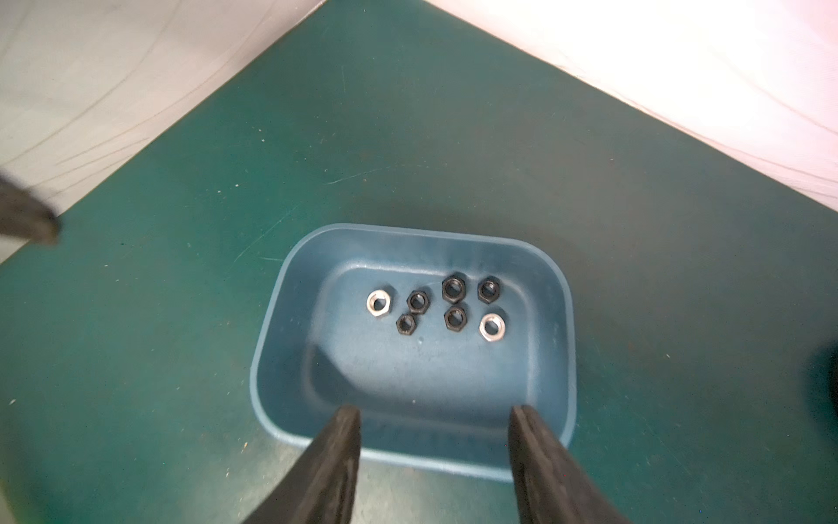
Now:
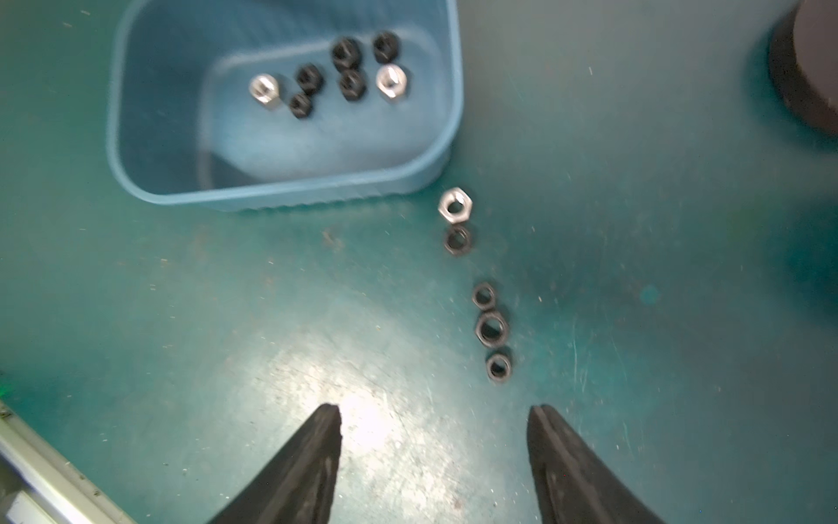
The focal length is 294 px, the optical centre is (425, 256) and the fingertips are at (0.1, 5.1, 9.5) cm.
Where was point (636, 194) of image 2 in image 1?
[712, 500]
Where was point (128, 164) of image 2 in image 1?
[260, 380]
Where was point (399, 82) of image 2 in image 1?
[499, 330]
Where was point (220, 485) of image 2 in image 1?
out of view
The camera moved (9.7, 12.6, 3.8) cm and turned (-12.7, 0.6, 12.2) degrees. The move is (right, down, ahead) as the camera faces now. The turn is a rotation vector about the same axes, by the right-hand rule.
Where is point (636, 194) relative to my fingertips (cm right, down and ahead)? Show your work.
Same point in image 1: (712, 500)
Lens distortion: small, but non-square pixels can throw off triangulation
Depth by eye ≈ 23.3 cm
Right of the camera ≈ 16.7 cm
Down from the camera ≈ -4.6 cm
From the fingertips = (right, down, depth) - fingertips = (16.7, -4.6, 23.3) - (0.1, 5.1, 9.5) = (16.6, -9.7, 13.8) cm
If I closed now, would that point be between the fingertips? no
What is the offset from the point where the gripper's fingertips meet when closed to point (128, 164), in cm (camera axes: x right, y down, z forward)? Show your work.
Same point in image 1: (260, 380)
Lens distortion: small, but non-square pixels can throw off triangulation
Depth by eye ≈ 20.5 cm
Right of the camera ≈ -20.8 cm
Down from the camera ≈ -6.0 cm
From the fingertips = (right, down, depth) - fingertips = (-20.8, -6.0, 20.5) - (0.1, 5.1, 9.5) = (-20.9, -11.1, 11.0) cm
If I closed now, would that point be between the fingertips? no
